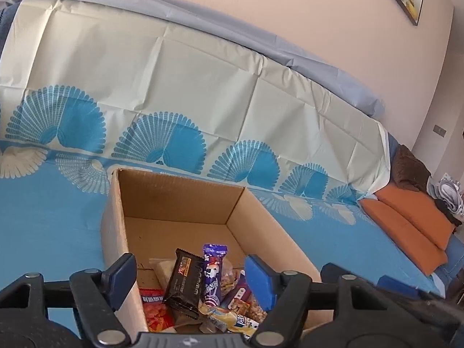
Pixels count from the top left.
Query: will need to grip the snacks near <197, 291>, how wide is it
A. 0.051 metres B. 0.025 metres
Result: A
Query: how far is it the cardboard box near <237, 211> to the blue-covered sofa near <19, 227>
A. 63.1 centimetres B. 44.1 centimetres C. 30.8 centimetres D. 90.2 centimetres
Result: B
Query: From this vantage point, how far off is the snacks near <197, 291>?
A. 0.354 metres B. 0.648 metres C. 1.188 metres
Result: A
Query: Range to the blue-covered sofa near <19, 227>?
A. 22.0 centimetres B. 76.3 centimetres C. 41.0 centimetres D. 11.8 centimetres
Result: C
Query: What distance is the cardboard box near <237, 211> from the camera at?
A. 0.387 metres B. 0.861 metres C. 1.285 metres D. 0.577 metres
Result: D
